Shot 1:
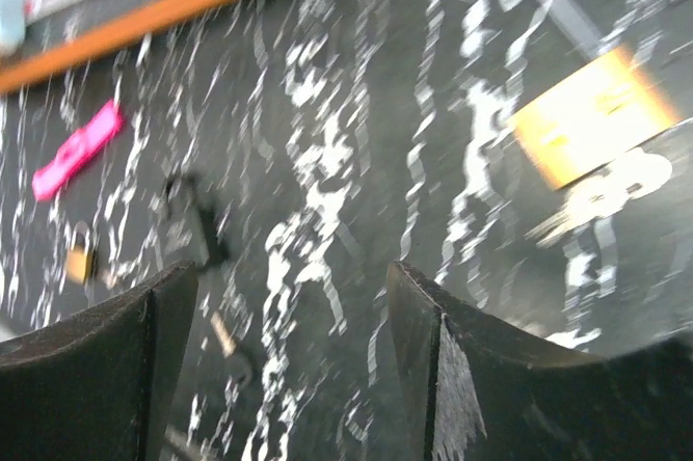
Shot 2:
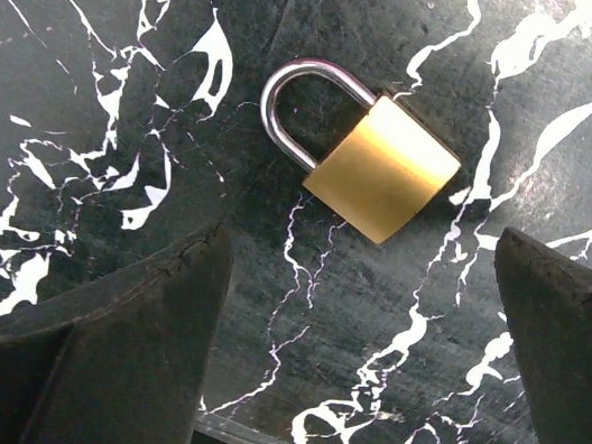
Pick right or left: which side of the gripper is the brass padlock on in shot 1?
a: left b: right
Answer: a
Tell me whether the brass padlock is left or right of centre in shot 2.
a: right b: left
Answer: a
